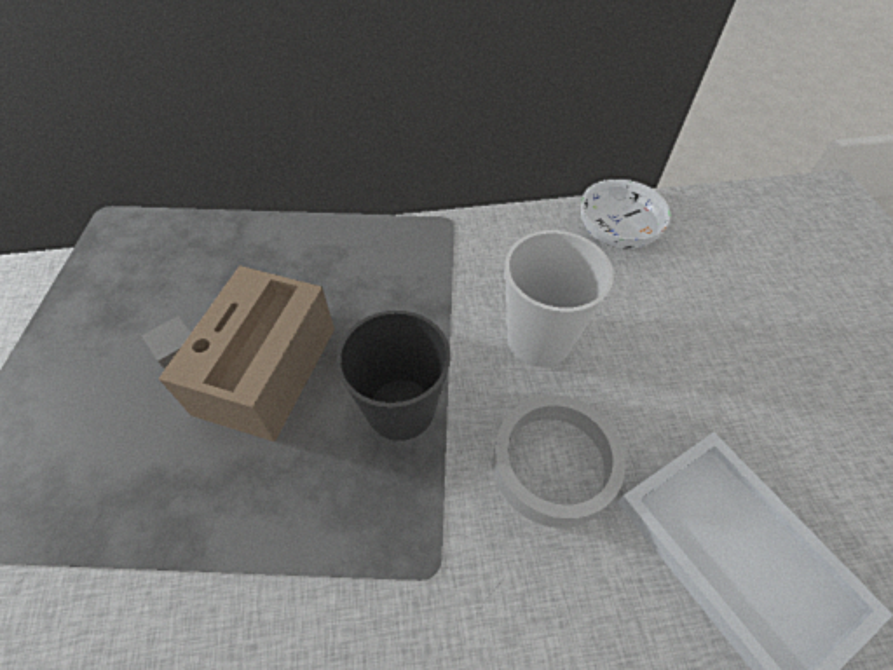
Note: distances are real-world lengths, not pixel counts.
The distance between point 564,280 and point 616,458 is 6in.
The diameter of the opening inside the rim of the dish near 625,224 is 3in.
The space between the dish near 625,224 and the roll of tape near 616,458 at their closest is 7in.
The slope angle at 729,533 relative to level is 0°.
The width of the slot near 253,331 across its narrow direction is 1in.
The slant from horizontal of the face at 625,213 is 0°.
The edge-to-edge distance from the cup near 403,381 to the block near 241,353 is 2in.
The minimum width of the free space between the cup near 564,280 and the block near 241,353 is 6in.
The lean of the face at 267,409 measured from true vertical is 0°.
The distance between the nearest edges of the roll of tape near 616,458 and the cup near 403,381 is 2in.
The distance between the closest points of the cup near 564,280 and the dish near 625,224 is 4in.
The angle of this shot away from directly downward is 35°.
